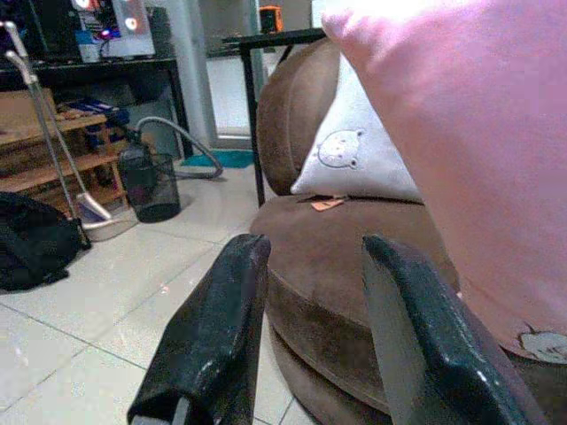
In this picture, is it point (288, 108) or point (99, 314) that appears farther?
point (99, 314)

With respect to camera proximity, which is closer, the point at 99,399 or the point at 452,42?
the point at 452,42

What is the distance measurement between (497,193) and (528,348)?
169 millimetres

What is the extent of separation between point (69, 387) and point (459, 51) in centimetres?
94.9

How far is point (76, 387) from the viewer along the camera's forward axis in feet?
2.58

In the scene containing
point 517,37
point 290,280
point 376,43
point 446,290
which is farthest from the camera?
point 290,280

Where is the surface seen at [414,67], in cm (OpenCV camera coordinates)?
(8.1, -9.3, 23.2)

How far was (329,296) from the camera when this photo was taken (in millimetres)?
462

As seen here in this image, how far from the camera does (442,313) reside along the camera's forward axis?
0.211 feet

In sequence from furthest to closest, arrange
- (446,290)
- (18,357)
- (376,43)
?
1. (18,357)
2. (376,43)
3. (446,290)

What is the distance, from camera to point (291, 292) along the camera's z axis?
1.676ft

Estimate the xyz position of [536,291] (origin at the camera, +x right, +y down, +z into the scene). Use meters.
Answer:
(0.171, 0.055, 0.248)

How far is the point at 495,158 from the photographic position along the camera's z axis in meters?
0.21

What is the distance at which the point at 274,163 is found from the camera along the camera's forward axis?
2.404ft

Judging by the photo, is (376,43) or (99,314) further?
(99,314)

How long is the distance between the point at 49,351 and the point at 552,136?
108.7 centimetres

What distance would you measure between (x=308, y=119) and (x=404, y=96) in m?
0.47

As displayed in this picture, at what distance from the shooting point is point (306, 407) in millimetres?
693

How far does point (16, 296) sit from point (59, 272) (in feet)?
0.43

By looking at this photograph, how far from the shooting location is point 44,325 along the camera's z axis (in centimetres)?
98.5

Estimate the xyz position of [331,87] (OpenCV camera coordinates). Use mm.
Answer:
(88, -250, 725)

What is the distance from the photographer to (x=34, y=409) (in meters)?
0.75
